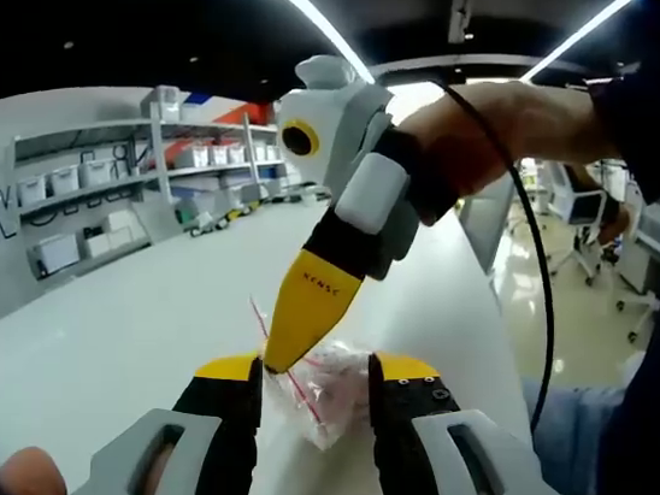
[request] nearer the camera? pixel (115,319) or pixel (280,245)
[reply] pixel (115,319)
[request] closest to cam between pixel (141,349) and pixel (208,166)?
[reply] pixel (141,349)
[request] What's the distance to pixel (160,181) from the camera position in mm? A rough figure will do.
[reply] 1926
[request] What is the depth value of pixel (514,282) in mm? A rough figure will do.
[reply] 1764
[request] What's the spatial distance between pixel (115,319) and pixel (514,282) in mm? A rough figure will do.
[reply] 2446
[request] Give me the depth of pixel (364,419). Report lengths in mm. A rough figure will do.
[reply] 130
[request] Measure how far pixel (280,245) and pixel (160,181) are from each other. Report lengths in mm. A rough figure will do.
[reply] 2049
